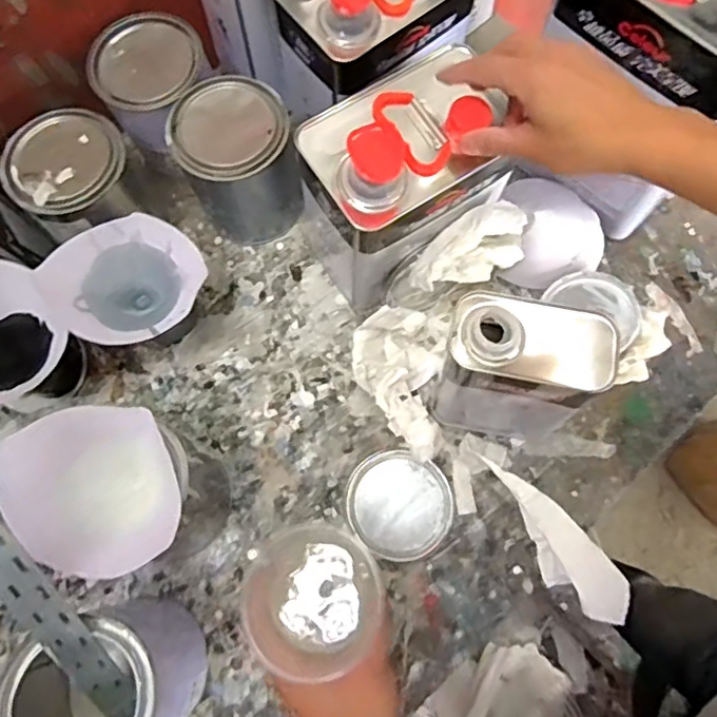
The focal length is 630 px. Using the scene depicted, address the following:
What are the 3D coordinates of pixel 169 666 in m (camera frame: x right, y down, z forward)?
(-0.155, 0.253, 0.544)

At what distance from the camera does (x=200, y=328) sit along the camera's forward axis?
2.063ft

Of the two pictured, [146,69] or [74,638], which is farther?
[146,69]

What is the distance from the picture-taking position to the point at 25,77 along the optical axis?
570 millimetres

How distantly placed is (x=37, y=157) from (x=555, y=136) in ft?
1.397

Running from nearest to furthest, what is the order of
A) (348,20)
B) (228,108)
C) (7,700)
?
1. (7,700)
2. (348,20)
3. (228,108)

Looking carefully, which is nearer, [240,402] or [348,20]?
[348,20]

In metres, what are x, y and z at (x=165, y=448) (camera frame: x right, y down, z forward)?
(-0.134, 0.062, 0.449)

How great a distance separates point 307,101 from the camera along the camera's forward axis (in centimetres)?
60.7

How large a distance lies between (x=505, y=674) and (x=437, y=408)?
1.073 feet

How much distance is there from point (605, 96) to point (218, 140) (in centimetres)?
33.3

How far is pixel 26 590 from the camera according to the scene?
1.306ft

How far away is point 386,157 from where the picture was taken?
42.7 cm

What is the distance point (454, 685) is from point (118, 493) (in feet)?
1.498

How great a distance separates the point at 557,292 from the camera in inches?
24.34

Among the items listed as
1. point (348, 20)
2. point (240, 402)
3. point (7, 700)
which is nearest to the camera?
point (7, 700)

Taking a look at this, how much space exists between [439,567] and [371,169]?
349 millimetres

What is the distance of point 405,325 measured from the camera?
2.002 ft

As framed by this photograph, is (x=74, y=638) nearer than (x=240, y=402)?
Yes

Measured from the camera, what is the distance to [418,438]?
22.36 inches

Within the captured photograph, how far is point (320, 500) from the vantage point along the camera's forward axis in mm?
579

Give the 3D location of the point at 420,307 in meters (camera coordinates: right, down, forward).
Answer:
(0.061, -0.052, 0.615)

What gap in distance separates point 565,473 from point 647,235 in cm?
27.0
